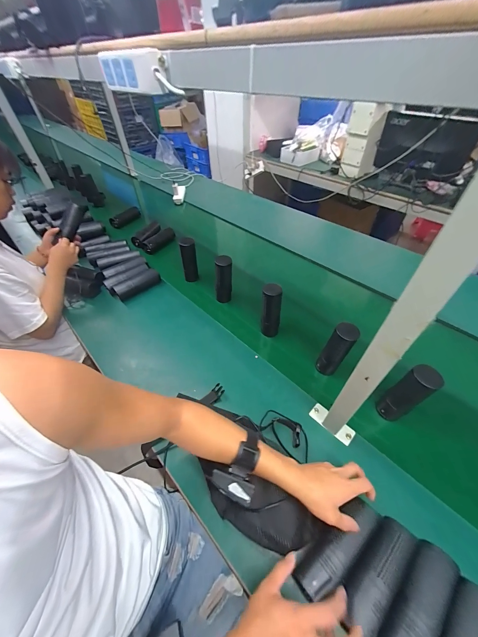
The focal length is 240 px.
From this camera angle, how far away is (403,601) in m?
0.347

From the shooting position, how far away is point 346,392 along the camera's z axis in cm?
42.3

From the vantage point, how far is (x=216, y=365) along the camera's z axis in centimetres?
71.1

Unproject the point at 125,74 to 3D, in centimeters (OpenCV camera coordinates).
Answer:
(-19.3, -41.4, 40.6)

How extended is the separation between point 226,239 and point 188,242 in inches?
19.45

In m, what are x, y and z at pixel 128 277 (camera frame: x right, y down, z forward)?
(-0.403, -0.152, 0.874)

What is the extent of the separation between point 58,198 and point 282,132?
1786mm

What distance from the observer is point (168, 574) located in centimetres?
37.7

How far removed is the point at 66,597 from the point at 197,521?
0.825 ft

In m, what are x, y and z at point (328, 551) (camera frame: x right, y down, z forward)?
(0.144, 0.373, 0.388)

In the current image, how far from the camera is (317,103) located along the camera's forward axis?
208.8cm

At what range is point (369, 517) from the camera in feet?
1.355

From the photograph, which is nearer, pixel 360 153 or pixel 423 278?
pixel 423 278

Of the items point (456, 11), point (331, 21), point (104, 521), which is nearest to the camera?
point (456, 11)

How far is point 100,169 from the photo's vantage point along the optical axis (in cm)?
225.9

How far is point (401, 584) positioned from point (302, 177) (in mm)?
2054

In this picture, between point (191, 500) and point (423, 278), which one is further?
point (191, 500)

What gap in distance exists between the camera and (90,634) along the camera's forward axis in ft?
0.906

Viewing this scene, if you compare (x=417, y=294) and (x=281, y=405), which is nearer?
(x=417, y=294)

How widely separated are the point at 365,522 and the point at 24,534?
473 millimetres

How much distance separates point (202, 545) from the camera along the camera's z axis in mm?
430

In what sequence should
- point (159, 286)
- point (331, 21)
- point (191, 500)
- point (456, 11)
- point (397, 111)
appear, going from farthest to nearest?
point (397, 111) > point (159, 286) > point (191, 500) > point (331, 21) > point (456, 11)

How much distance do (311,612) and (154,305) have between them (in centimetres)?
77.7
